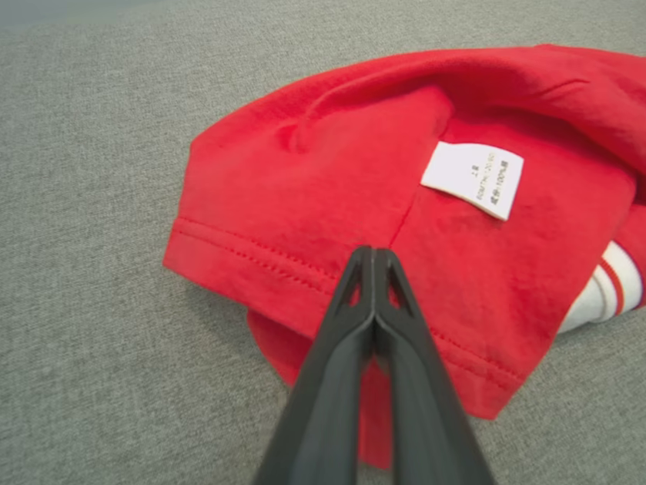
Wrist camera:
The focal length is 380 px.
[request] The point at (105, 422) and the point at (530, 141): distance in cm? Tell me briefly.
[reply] That's roughly 18.9 centimetres.
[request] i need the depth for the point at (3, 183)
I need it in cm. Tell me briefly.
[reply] The depth is 17.6 centimetres.
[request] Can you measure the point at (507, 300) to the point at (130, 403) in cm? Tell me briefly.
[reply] Straight line: 13.2 centimetres.
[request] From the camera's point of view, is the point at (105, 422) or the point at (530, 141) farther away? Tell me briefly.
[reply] The point at (530, 141) is further away.
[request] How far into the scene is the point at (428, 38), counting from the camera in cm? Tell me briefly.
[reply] It's 24.6 centimetres away.
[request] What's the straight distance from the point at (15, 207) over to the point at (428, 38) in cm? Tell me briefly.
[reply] roughly 25.0 centimetres
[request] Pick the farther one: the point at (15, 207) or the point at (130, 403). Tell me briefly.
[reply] I'd go with the point at (15, 207).
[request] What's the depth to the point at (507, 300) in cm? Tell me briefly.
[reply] Roughly 12.4 centimetres.
